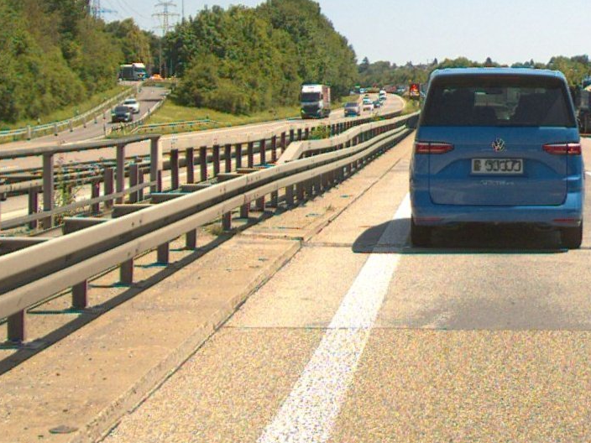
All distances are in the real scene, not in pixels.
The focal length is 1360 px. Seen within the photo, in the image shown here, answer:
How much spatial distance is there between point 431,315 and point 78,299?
243 cm

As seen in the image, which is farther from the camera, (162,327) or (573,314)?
(573,314)

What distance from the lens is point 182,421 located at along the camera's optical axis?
6.69 m

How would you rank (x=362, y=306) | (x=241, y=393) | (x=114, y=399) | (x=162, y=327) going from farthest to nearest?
(x=362, y=306)
(x=162, y=327)
(x=241, y=393)
(x=114, y=399)

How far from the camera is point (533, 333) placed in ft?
29.2

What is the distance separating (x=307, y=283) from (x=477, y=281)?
1419mm

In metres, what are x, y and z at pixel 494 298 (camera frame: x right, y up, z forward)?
(1.54, -0.58, 10.50)

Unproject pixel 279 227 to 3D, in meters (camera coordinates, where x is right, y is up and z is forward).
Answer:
(-0.17, -0.06, 15.57)

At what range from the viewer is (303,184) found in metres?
22.2

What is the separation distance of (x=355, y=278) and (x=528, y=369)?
13.1 ft

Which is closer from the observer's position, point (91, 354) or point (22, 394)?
point (22, 394)

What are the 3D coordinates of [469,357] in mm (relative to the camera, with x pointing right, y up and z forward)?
(1045, -782, 8204)

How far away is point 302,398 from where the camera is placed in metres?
7.11

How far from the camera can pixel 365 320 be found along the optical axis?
9.51m

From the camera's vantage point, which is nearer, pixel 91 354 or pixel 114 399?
pixel 114 399

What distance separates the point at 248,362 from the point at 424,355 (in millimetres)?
1040

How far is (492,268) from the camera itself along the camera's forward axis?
1229 centimetres

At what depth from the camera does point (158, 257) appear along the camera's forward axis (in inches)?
484

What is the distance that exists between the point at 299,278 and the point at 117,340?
3571mm

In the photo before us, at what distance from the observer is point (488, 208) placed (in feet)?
44.5

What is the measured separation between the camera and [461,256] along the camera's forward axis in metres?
13.3

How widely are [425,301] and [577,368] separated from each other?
2.62 metres

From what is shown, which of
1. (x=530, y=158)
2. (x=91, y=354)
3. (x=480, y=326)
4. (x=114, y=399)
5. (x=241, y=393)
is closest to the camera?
(x=114, y=399)
